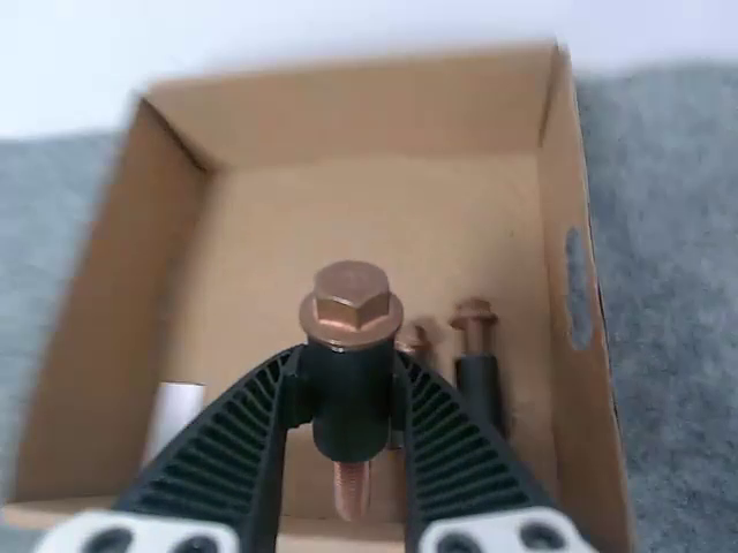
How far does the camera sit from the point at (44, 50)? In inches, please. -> approx. 10.7 in
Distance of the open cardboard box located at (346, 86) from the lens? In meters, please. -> approx. 0.230 m
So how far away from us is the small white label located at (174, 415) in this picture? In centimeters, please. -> approx. 23.4 cm
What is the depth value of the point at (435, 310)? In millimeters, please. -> approx. 237 mm
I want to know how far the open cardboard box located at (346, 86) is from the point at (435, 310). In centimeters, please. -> approx. 10.7 cm
